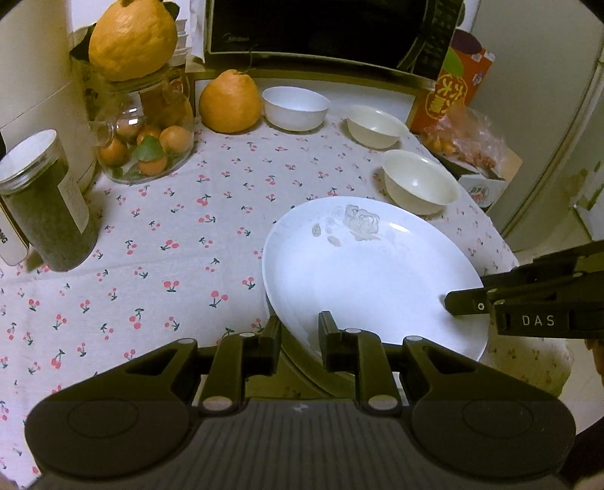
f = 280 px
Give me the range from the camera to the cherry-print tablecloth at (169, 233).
24.9 centimeters.
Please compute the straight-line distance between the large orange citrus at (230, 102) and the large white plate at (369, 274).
29.6 centimeters.
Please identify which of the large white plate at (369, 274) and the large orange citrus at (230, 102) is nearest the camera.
The large white plate.
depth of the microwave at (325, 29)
32.7 centimeters.
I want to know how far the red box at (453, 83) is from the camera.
59.6 centimeters.
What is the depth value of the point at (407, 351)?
8.7 centimeters.
